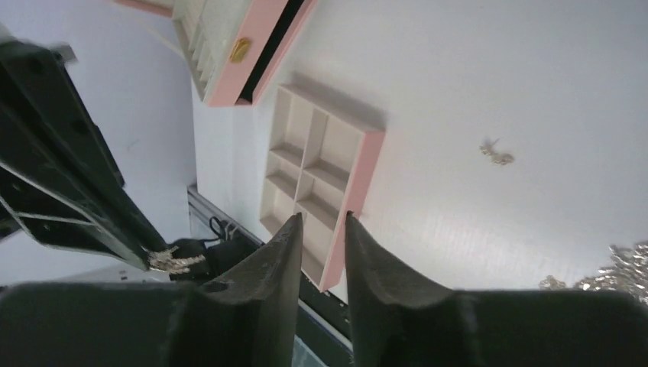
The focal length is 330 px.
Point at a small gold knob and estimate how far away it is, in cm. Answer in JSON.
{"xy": [241, 46], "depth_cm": 39.7}
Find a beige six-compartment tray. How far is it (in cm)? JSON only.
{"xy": [325, 145], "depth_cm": 40.9}
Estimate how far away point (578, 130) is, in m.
0.22
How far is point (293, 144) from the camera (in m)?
0.46
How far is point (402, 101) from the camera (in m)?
0.32
